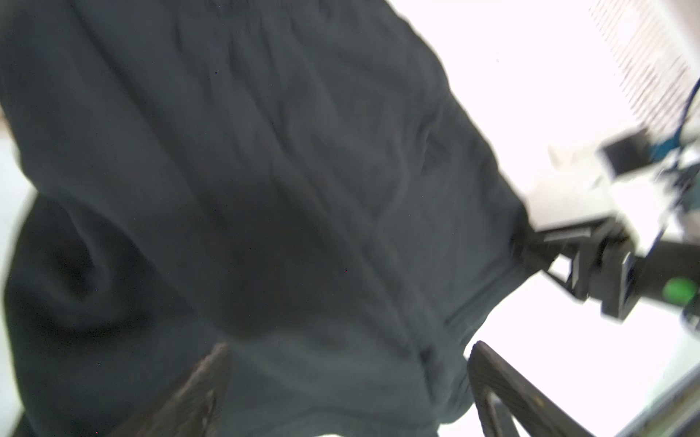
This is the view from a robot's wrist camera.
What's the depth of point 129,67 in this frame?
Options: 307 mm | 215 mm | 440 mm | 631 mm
215 mm
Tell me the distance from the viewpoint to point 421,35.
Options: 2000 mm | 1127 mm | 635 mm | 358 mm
358 mm
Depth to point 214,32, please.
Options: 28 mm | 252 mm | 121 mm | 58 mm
252 mm
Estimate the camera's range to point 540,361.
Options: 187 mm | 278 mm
278 mm
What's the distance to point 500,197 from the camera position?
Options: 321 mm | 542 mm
321 mm
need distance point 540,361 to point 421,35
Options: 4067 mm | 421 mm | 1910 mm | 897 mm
421 mm
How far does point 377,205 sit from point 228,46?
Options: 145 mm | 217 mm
217 mm
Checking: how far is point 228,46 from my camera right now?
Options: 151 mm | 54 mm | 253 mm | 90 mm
253 mm
